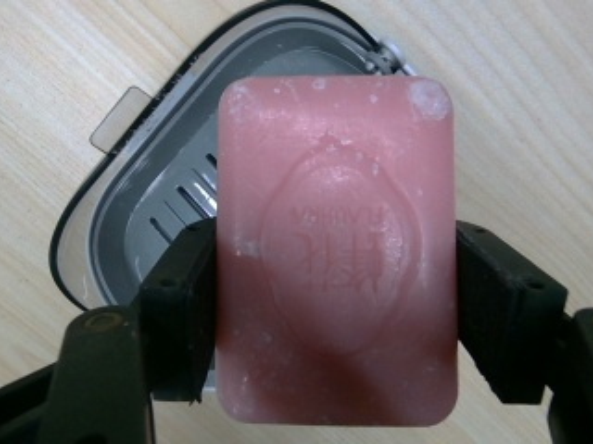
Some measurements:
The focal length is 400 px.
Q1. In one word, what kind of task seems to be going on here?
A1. Manipulation

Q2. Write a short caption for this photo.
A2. A robot gripper holds a pink bar of soap above an open grey case on a pale wooden surface.

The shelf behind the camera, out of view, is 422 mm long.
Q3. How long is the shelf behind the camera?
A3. 422 mm

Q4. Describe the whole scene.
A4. A pink, rounded rectangular bar of soap with an embossed oval design is held between two black gripper fingers. Behind it is an open grey container with slots in its base and a clear tab on its side. Everything is above a light wood-grain surface.

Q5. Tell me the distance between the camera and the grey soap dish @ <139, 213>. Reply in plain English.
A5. Maybe 15.2 cm.

